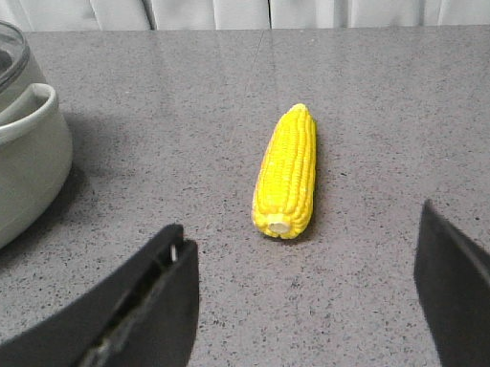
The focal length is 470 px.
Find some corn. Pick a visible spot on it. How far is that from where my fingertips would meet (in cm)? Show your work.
Where the fingertips would meet: at (306, 255), depth ≈ 11.7 cm
Corn: at (285, 181), depth ≈ 39.6 cm
Forward = object depth − fingertip depth = 39.6 − 11.7 = 27.9 cm
Right of the fingertips ≈ -1.1 cm
Down from the fingertips ≈ 1.4 cm
Distance = √(forward² + right² + down²) = √(27.9² + (-1.1)² + 1.4²) = 28.0 cm
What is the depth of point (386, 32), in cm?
74.0
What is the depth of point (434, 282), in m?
0.101
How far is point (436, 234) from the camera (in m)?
0.101
